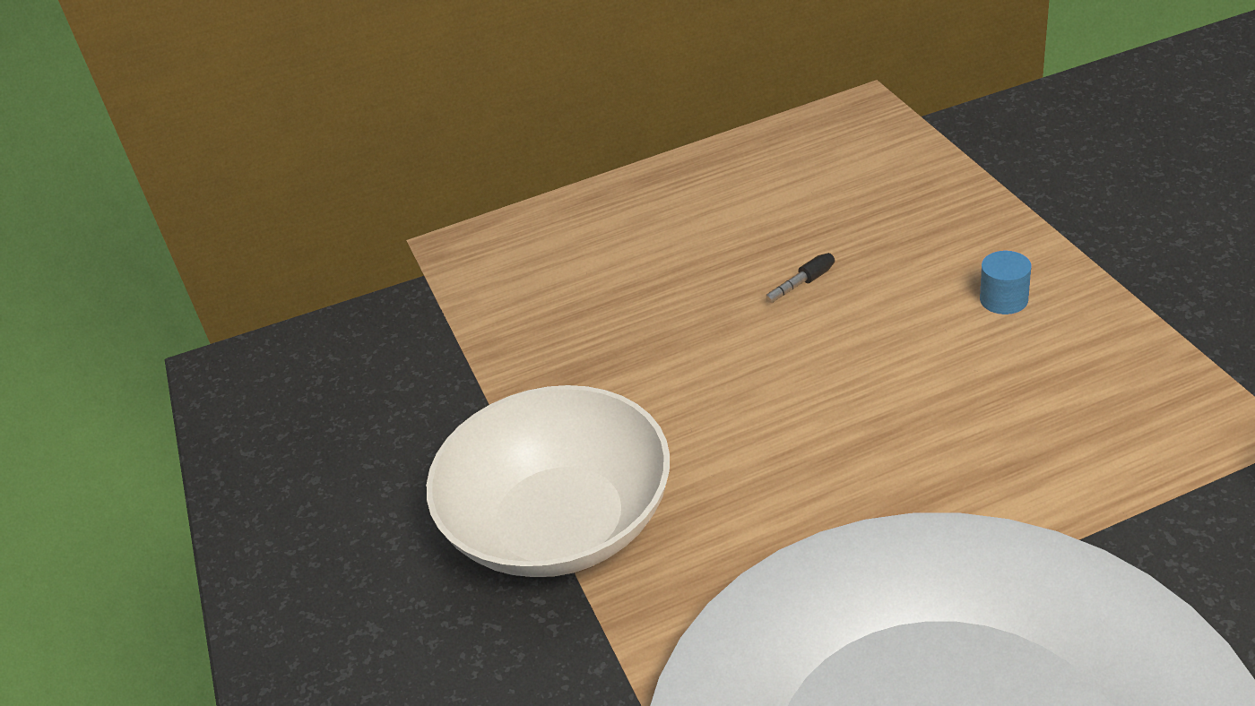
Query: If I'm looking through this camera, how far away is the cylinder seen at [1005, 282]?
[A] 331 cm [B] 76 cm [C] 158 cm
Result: B
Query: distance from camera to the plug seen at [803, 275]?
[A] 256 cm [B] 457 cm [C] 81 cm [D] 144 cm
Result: C
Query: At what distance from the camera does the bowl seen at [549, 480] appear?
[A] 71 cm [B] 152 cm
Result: A
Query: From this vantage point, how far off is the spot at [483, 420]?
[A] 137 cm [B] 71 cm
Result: B
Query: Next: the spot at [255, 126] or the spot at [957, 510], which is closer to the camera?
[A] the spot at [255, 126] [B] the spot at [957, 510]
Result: B
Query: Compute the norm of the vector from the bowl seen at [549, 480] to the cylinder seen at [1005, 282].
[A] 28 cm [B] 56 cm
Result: A
